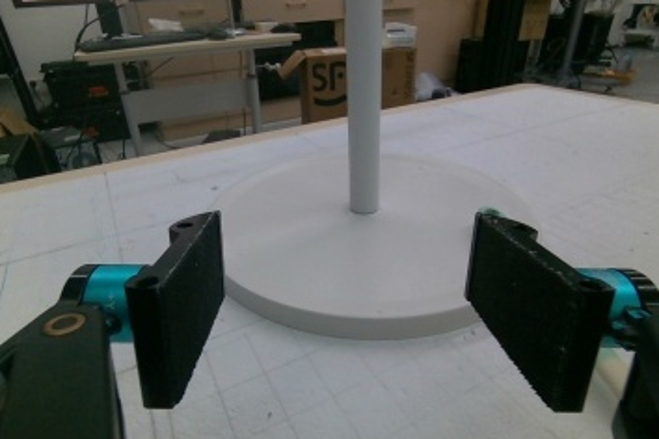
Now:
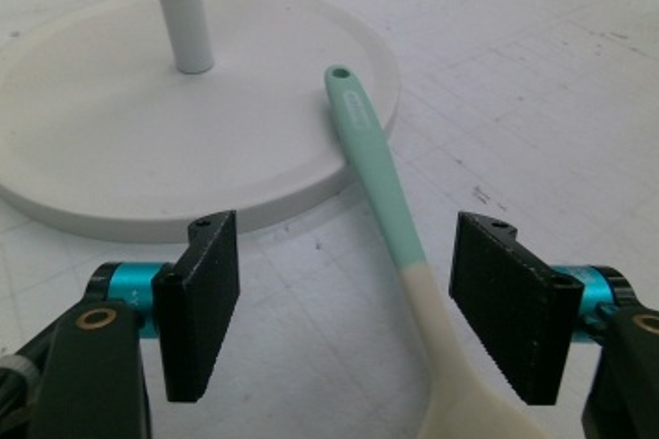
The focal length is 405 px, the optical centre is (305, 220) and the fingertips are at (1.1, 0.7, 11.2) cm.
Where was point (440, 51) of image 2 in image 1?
[556, 197]
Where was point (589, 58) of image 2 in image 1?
out of view
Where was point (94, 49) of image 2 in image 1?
[283, 196]
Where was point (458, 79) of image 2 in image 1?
[581, 218]
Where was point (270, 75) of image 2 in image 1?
[425, 215]
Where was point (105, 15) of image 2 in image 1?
[284, 174]
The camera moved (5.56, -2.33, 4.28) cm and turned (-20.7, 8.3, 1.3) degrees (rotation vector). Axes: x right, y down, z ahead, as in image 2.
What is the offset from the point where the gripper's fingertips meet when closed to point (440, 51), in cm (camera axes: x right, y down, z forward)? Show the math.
Same point in image 1: (556, 197)
Lens distortion: small
With the camera's turn undone = (556, 197) rotated by (20.7, -8.3, -1.3) degrees = (496, 43)
Disparity in x = 496 - 440 = 56 px
Pixels from centre = 496 - 305 = 191 px
Depth = (focal length × move right - pixels from centre × move ahead) / disparity = (405 × 5.56 - 191 × 4.28) / 56 = (2251.8 - 817.48) / 56 = 1434.32 / 56 = 25.6 cm
Right of the camera = (x - centre x) × depth / focal length = (440 - 305) × 25.6 / 405 = 8.5 cm
Down from the camera = (y - centre y) × depth / focal length = (51 - 220) × 25.6 / 405 = -10.7 cm
Offset = (right, down, depth) - fingertips = (8.5, -10.7, 25.6) - (1.1, 0.7, 11.2) = (7.4, -11.4, 14.4) cm
If I closed now, would that point be between the fingertips? no
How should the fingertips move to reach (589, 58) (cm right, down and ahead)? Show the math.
Same point in image 1: out of view, so can't triangulate
Depth ≈ 24.7 cm
Right of the camera ≈ 17.5 cm
Down from the camera ≈ -10.0 cm
Offset = (right, down, depth) - fingertips = (17.5, -10.0, 24.7) - (1.1, 0.7, 11.2) = (16.4, -10.7, 13.5) cm
If I closed now, would that point be between the fingertips? no
